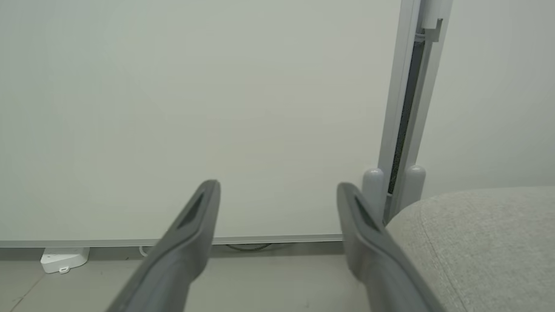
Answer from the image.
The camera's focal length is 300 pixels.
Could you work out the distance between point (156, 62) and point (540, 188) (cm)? 55.3 centimeters
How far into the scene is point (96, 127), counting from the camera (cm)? 53.5 centimeters
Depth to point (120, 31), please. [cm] 46.9 centimeters
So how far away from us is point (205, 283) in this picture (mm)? 630 millimeters
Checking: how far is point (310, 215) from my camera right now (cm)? 62.8 centimeters
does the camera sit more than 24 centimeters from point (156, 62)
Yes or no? yes
